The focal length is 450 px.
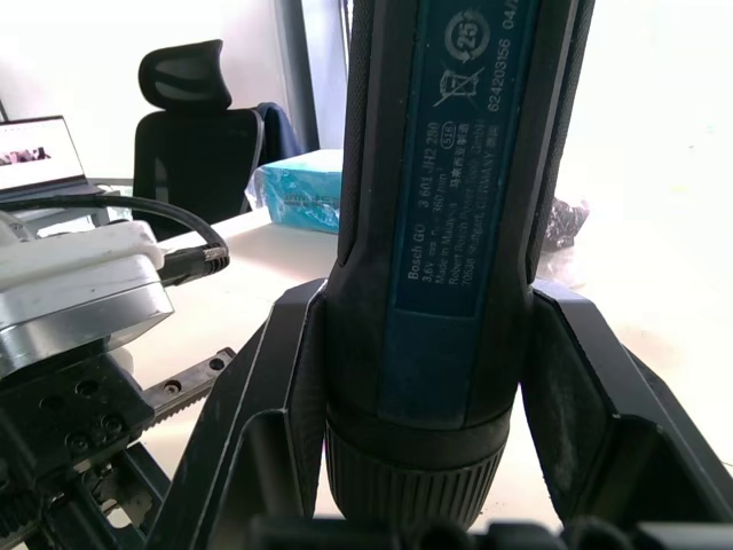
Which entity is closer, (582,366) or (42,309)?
(582,366)

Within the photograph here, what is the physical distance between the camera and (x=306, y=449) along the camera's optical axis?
68mm

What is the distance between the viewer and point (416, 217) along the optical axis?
0.07 meters

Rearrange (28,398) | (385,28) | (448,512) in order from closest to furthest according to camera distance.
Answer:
(385,28) < (448,512) < (28,398)

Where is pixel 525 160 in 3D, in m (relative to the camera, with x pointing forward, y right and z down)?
(0.063, 0.022, -0.016)

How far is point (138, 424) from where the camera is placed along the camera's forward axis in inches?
5.06

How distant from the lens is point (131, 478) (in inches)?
5.21

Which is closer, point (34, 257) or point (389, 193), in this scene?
point (389, 193)

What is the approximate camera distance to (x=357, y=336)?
7.5 cm

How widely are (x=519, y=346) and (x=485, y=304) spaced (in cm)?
1.2

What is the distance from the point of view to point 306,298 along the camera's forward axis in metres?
0.08

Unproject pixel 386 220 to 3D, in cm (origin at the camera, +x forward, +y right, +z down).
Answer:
(6.7, 0.3, -0.8)

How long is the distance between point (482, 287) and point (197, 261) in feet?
0.31

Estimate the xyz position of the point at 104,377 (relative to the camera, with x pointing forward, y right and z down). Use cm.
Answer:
(13.0, -7.7, 3.1)

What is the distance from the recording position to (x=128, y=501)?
134 mm

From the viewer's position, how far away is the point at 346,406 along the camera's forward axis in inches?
3.19

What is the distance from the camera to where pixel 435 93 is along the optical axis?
0.200 feet

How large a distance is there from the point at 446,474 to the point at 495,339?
0.03 metres

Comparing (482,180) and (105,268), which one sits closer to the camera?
(482,180)

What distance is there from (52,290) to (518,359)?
3.89 inches

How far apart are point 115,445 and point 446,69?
0.13 meters

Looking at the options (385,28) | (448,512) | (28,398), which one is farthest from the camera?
(28,398)
